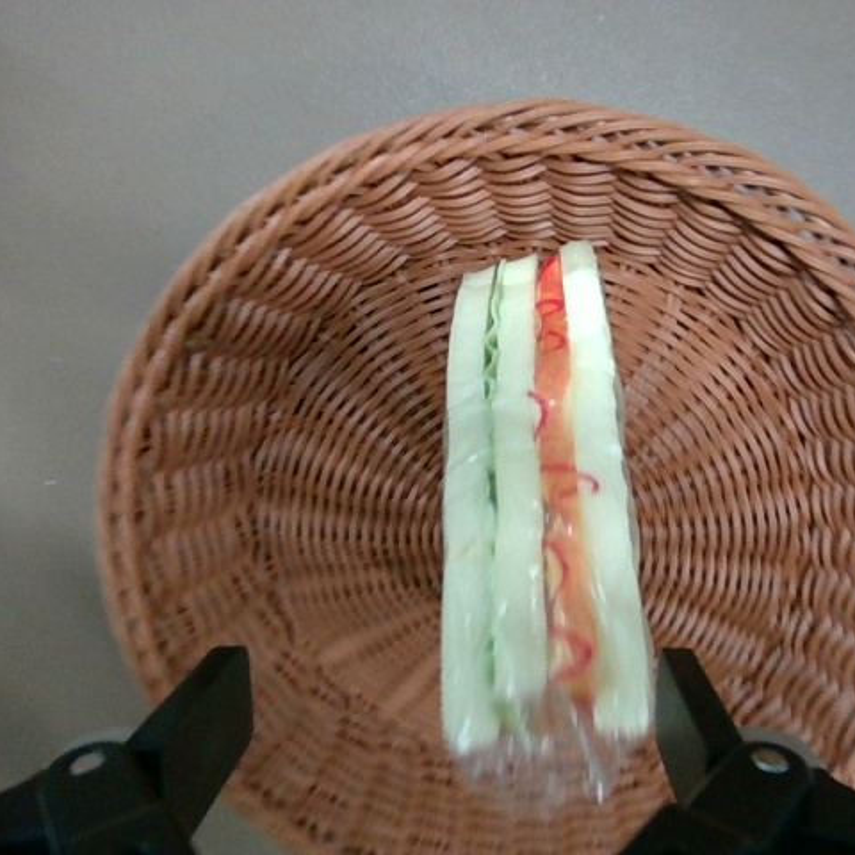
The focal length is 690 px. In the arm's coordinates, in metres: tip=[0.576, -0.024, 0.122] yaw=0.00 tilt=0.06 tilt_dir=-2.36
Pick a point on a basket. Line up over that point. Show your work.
Basket: pixel (259, 447)
Where the gripper would land: (463, 639)
Error right in the picture ≈ -0.090 m
Error up in the picture ≈ 0.026 m
Picture right, in the arm's axes = (cos(yaw), sin(yaw)) = (cos(0.00), sin(0.00)) = (1.000, 0.000)
Picture up, in the arm's axes = (-sin(yaw), cos(yaw)) = (0.000, 1.000)
Move = error right * picture right + error up * picture up = -0.090 * (1.000, 0.000) + 0.026 * (0.000, 1.000) = (-0.090, 0.026) m
Goal = tip + move = (0.576, -0.024) + (-0.090, 0.026) = (0.486, 0.002) m
Distance to move = sqrt((-0.090)^2 + 0.026^2) = 0.094 m
Lined up to begin with (within 0.02 m)? 0.094 >= 0.02, so no
